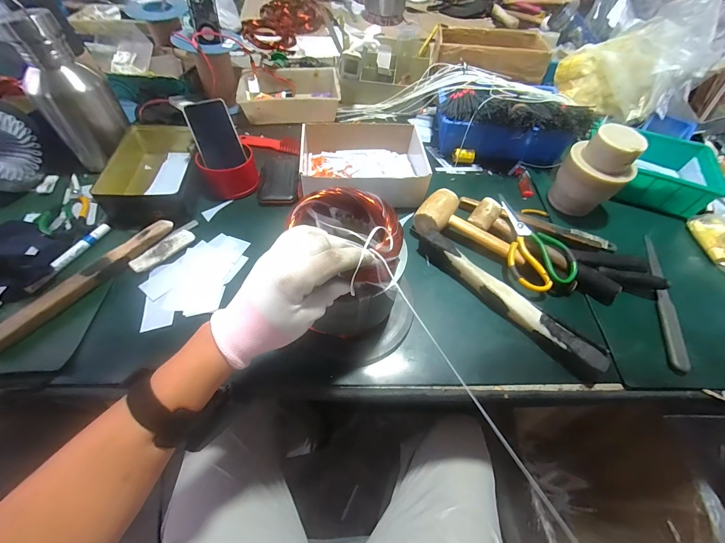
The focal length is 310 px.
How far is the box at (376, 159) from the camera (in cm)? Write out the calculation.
Opposite edges: (299, 163), (431, 168)
Actual size ≈ 26.9 cm
Size in pixels = √((431 − 299)² + (168 − 163)²) = 132 px
Depth = focal length × actual size / size in pixels = 310 × 26.9 / 132 = 63.2 cm
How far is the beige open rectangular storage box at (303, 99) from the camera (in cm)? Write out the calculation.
Opposite edges: (236, 97), (340, 94)
Actual size ≈ 26.9 cm
Size in pixels = √((340 − 236)² + (97 − 94)²) = 104 px
Depth = focal length × actual size / size in pixels = 310 × 26.9 / 104 = 80.2 cm
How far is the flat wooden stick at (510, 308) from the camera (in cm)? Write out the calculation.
Opposite edges: (419, 241), (605, 375)
Actual size ≈ 36.4 cm
Size in pixels = √((605 − 419)² + (375 − 241)²) = 229 px
Depth = focal length × actual size / size in pixels = 310 × 36.4 / 229 = 49.3 cm
